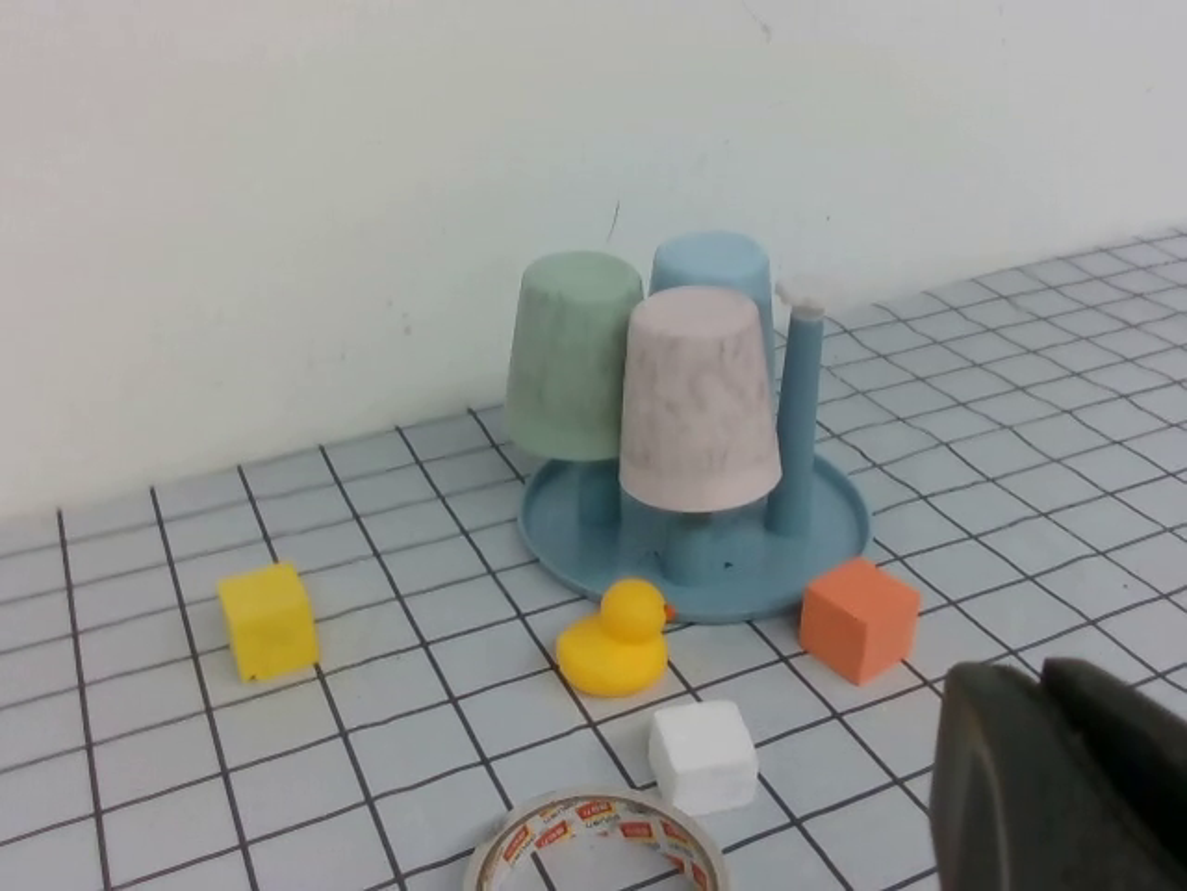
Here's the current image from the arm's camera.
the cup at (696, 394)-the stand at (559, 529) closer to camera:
the cup
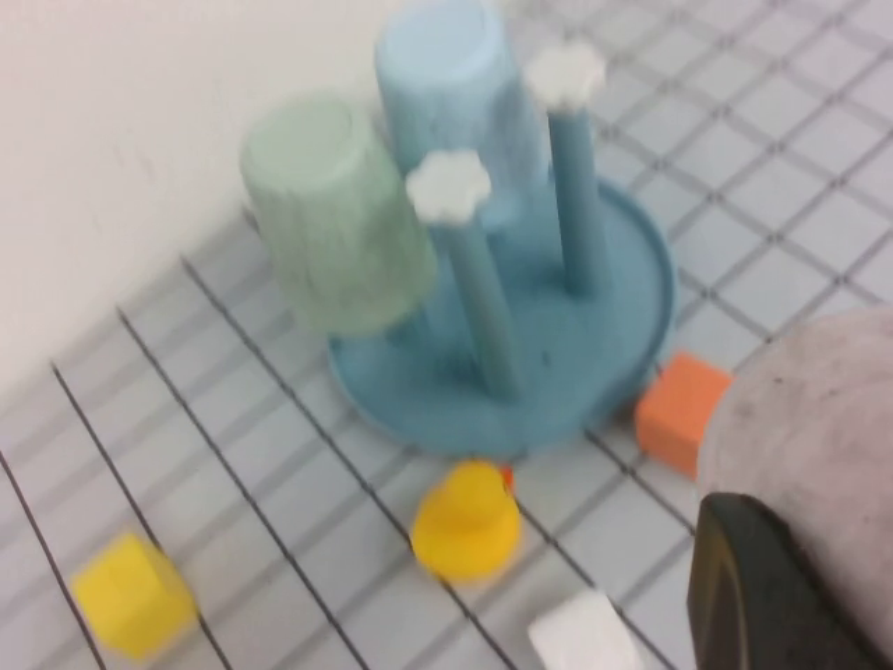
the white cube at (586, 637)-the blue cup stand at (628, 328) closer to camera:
the white cube
